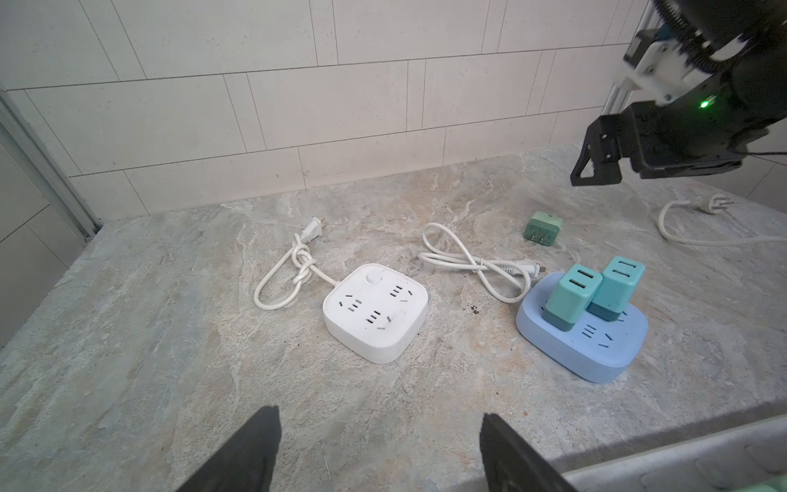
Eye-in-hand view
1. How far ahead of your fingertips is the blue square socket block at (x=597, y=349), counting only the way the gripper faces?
~12.4 cm
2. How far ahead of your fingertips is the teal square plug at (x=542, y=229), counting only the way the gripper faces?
~31.4 cm
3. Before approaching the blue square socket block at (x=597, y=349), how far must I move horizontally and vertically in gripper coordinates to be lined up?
19.8 cm right, then 8.9 cm down
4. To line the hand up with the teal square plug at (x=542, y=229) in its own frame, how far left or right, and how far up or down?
24.3 cm right, then 5.4 cm down
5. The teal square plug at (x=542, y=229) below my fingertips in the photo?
no
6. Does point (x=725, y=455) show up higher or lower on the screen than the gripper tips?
lower
